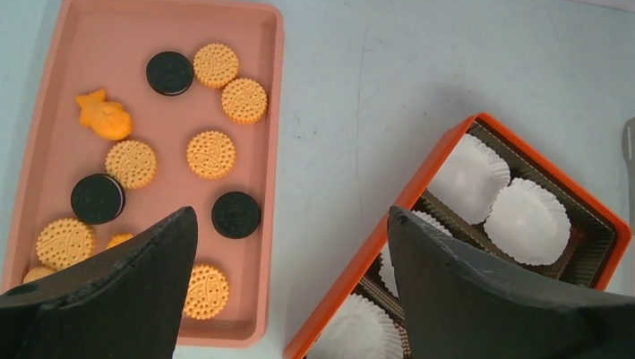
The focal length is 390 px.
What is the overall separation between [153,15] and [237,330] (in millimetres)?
343

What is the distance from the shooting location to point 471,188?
44.1 cm

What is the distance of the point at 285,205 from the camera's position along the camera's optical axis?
403 mm

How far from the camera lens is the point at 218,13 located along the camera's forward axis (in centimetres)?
41.7

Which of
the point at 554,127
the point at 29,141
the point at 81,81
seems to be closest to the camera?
the point at 29,141

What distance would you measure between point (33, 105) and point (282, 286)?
1.048 ft

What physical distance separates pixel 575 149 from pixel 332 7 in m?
0.34

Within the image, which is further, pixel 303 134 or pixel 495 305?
pixel 303 134

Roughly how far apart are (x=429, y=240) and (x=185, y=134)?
32.6cm

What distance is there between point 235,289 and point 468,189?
27.4 cm

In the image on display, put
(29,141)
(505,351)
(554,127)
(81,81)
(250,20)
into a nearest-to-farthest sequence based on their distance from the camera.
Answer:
(505,351), (29,141), (81,81), (250,20), (554,127)

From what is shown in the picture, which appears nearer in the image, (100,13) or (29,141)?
(29,141)

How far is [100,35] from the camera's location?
0.40 meters

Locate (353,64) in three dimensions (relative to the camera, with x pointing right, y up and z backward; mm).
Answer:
(41, 134, -448)

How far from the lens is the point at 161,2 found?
0.40 meters

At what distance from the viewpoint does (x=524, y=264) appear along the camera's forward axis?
16.89 inches

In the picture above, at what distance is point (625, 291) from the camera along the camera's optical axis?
0.44 meters

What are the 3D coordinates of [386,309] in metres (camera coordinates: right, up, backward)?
(0.065, -0.123, -0.372)

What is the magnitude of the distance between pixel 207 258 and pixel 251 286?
0.05 metres

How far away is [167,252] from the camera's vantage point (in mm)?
112

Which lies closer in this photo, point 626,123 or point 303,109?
point 303,109

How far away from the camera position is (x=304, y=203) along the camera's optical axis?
1.337 ft

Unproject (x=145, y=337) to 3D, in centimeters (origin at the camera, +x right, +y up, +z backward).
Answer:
(-4.4, -4.0, -9.6)
